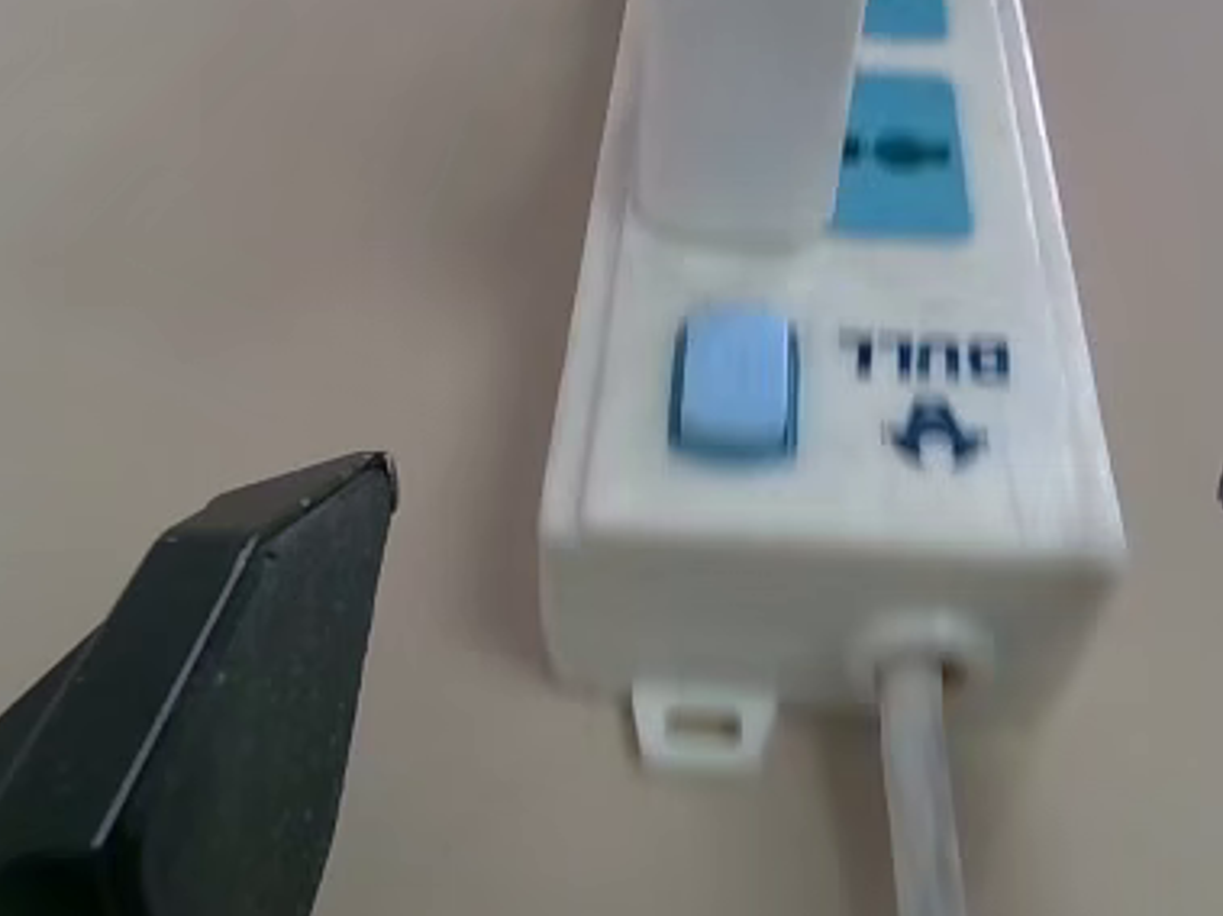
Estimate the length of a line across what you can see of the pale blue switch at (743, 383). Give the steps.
Physical span ≈ 1.3 cm
Endpoints: (672, 383), (795, 383)
Apparent span = 795 - 672 = 123 px
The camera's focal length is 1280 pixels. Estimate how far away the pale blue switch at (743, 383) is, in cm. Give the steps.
Distance = focal length × physical span / apparent span = 1280 × 1.3 / 123 = 13.5 cm
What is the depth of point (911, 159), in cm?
16.5
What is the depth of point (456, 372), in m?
0.184
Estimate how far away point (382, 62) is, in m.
0.233
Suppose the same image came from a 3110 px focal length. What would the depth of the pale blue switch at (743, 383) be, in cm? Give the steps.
Distance = focal length × physical span / apparent span = 3110 × 1.3 / 123 = 32.9 cm
